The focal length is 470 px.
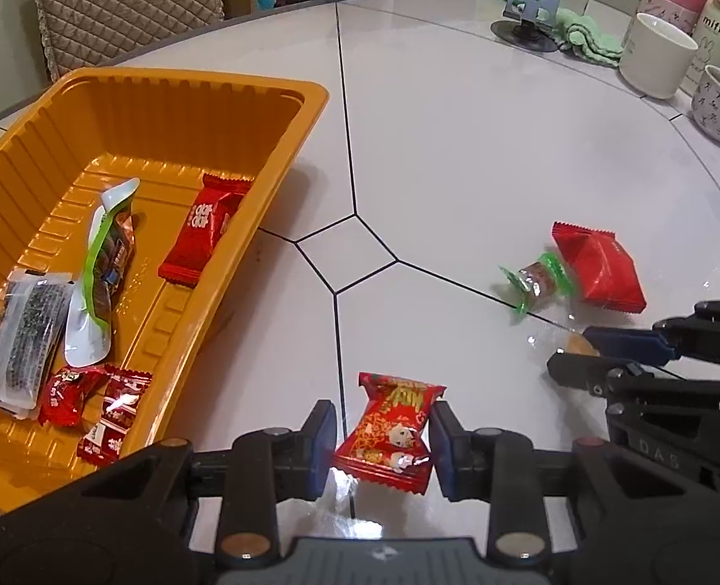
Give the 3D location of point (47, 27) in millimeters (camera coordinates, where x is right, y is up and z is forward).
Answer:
(-666, 554, 705)

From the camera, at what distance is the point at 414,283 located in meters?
0.269

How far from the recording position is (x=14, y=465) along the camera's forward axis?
153 mm

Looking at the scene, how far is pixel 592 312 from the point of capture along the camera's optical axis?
0.264 metres

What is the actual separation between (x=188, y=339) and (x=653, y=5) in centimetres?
64.9

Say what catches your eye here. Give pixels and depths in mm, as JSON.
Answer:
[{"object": "orange tray", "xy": [295, 90], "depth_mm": 264}]

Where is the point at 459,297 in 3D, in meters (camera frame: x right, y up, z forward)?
(0.057, -0.003, 0.265)

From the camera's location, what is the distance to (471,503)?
0.200m

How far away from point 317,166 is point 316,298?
0.367ft

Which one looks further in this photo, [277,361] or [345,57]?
[345,57]

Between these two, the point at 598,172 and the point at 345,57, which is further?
the point at 345,57

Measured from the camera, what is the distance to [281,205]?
299 mm

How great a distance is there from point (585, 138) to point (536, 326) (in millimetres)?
223

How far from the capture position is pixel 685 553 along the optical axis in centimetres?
4.7

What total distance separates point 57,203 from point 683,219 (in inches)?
19.43

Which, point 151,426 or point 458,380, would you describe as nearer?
point 151,426

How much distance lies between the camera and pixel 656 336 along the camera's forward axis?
195 mm

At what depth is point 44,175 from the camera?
0.889 ft
